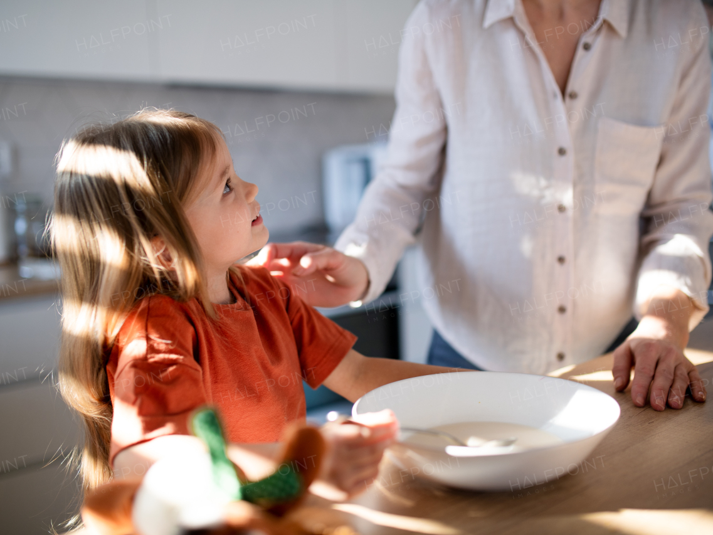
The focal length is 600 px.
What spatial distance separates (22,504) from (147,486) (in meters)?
1.66

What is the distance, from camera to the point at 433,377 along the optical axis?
741 mm

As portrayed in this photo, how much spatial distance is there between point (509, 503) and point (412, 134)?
0.95 meters

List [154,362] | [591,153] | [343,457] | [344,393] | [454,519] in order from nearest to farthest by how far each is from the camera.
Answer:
[343,457]
[454,519]
[154,362]
[344,393]
[591,153]

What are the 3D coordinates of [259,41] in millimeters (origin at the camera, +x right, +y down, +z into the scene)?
(-382, -892, 2372)

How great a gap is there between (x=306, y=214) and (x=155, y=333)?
2339mm

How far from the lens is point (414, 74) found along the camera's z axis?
53.5 inches

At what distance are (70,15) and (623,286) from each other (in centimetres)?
182

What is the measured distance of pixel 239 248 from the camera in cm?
86

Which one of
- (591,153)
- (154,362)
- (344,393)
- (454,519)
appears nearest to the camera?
(454,519)

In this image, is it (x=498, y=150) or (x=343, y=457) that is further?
(x=498, y=150)

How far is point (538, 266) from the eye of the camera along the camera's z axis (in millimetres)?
1301

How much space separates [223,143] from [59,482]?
1414mm

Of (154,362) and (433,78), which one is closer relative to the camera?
(154,362)

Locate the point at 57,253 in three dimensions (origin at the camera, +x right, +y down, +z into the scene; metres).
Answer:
(-0.39, -0.02, 0.78)

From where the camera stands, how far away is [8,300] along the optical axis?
1.70 m

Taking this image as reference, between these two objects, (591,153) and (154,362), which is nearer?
(154,362)

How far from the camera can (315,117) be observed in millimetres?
2976

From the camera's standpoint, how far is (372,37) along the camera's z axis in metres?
2.72

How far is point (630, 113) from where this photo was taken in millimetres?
1275

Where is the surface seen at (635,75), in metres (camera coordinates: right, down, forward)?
(0.59, -0.41, 1.26)

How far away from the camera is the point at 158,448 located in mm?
555

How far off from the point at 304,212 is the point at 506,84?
5.90ft
